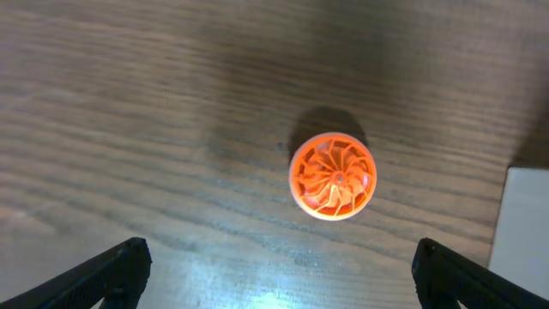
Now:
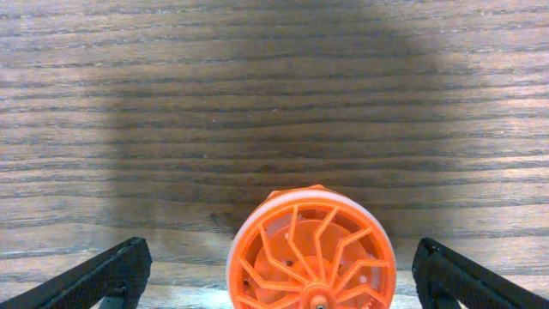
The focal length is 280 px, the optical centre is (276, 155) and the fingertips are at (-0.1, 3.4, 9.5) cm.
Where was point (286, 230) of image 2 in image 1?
[327, 149]
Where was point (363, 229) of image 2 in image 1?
[362, 156]
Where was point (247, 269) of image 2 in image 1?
[304, 164]
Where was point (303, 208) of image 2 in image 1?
[336, 139]
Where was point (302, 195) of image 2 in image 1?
[336, 134]
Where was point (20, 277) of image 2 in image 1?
[164, 155]
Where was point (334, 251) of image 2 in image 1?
[348, 162]
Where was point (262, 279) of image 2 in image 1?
[311, 169]
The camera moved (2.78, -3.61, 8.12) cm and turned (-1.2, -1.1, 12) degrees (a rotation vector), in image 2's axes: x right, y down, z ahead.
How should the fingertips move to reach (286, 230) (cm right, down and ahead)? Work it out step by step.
In image 1: (327, 149)
Lens distortion: small
Without the rotation = (327, 149) rotated by (1.2, 1.1, -12) degrees = (330, 132)
Shift in y = 132 - 230 = -98 px
Pixels from centre = 132 - 155 = -23 px
Depth = (focal length * move down - pixels from centre * move ahead) / shift = (280 * (-3.61) - (-23) * 8.12) / (-98) = (-1010.8 - (-186.76)) / (-98) = -824.04 / (-98) = 8.4 cm
Right of the camera = (x - centre x) * depth / focal length = (286 - 276) * 8.4 / 280 = 0.3 cm
Down from the camera = (y - centre y) * depth / focal length = (230 - 155) * 8.4 / 280 = 2.2 cm
Offset = (right, down, depth) - fingertips = (0.3, 2.2, 8.4) - (-0.1, 3.4, 9.5) = (0.4, -1.2, -1.1) cm
If I closed now, would that point be between the fingertips? maybe
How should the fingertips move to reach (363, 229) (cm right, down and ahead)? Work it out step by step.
In image 1: (362, 156)
Lens distortion: small
Without the rotation = (362, 156) rotated by (1.2, 1.1, -12) degrees = (366, 132)
Shift in y = 132 - 229 = -97 px
Pixels from centre = 132 - 155 = -23 px
Depth = (focal length * move down - pixels from centre * move ahead) / shift = (280 * (-3.61) - (-23) * 8.12) / (-97) = (-1010.8 - (-186.76)) / (-97) = -824.04 / (-97) = 8.5 cm
Right of the camera = (x - centre x) * depth / focal length = (363 - 276) * 8.5 / 280 = 2.6 cm
Down from the camera = (y - centre y) * depth / focal length = (229 - 155) * 8.5 / 280 = 2.2 cm
Offset = (right, down, depth) - fingertips = (2.6, 2.2, 8.5) - (-0.1, 3.4, 9.5) = (2.7, -1.2, -1.0) cm
If I closed now, would that point be between the fingertips? maybe
